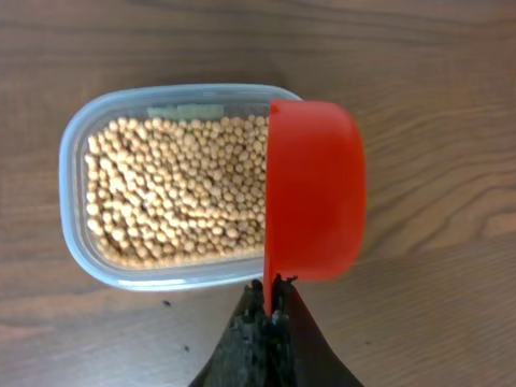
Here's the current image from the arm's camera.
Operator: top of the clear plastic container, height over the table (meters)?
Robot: 0.073 metres.
